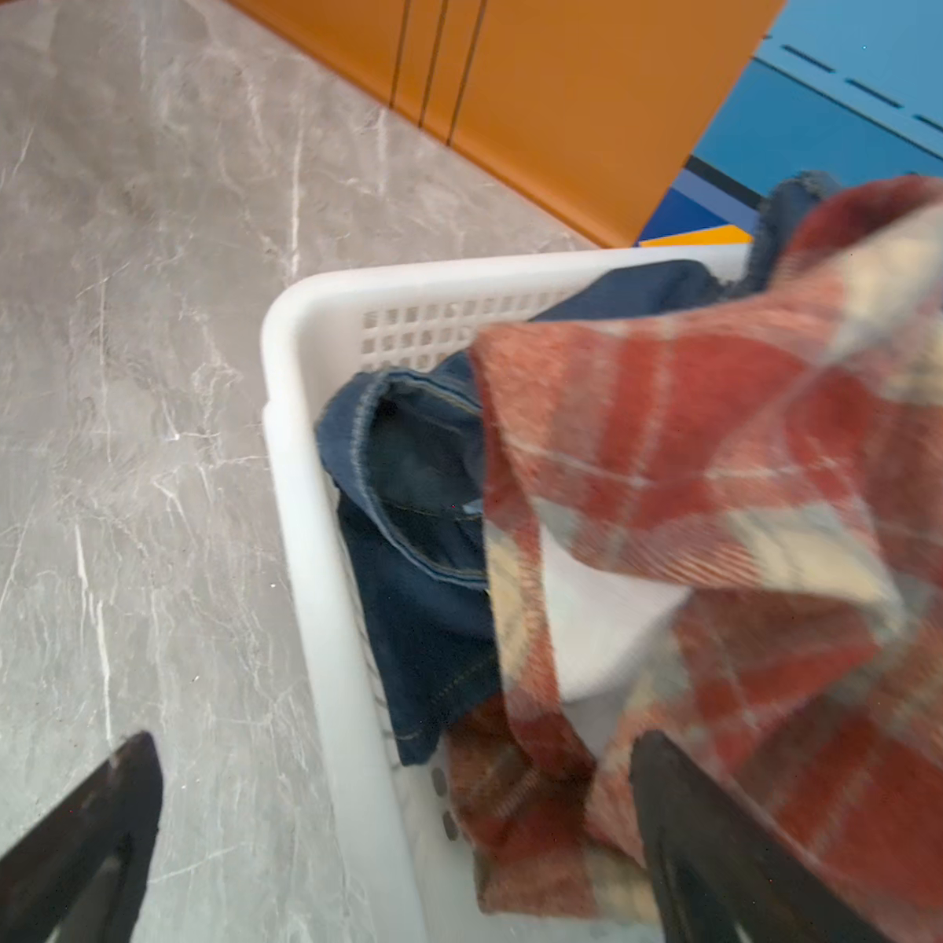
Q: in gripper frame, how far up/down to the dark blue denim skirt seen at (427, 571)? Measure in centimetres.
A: Down 4.1 centimetres
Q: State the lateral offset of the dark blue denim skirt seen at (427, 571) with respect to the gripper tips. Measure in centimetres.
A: Right 1.4 centimetres
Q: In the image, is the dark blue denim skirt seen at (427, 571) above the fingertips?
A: Yes
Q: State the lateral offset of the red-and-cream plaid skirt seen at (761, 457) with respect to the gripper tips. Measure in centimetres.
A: Right 9.6 centimetres
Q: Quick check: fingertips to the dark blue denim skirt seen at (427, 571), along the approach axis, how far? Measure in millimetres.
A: Roughly 101 millimetres
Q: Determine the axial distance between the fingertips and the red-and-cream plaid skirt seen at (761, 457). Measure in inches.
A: Roughly 2.3 inches
